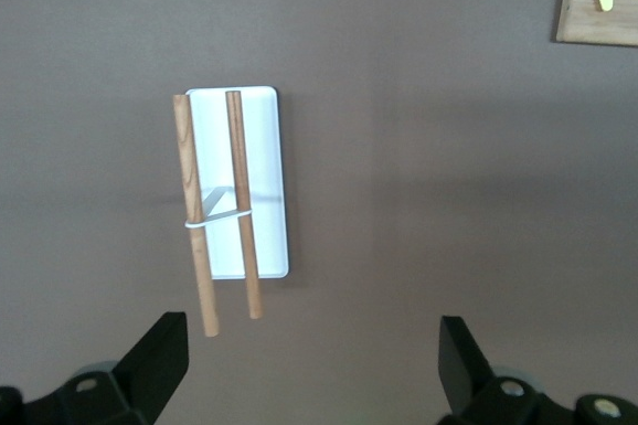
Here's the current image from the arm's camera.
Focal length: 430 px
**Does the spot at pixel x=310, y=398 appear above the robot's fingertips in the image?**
No.

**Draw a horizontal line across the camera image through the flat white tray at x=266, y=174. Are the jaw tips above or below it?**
The jaw tips appear below the flat white tray at x=266, y=174 in the camera image.

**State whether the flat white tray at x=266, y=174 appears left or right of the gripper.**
From what I can see, left.

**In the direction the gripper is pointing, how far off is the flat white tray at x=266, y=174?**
That'd be 35.2 centimeters.

